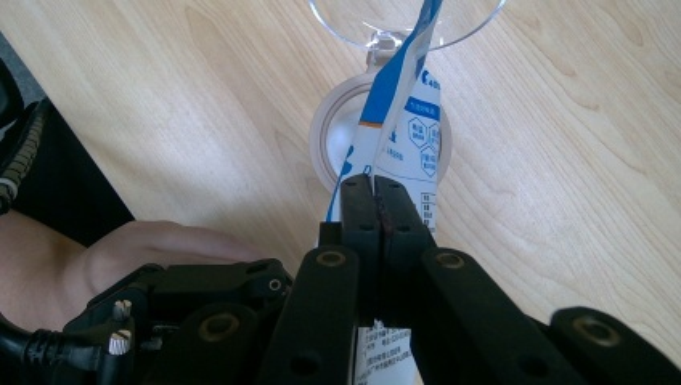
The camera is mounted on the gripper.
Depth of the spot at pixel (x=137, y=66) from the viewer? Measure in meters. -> 0.287m.
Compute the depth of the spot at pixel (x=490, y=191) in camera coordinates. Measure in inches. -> 11.2in.
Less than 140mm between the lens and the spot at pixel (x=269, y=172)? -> Nope.
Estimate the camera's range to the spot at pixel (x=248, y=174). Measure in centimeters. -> 28.8cm.
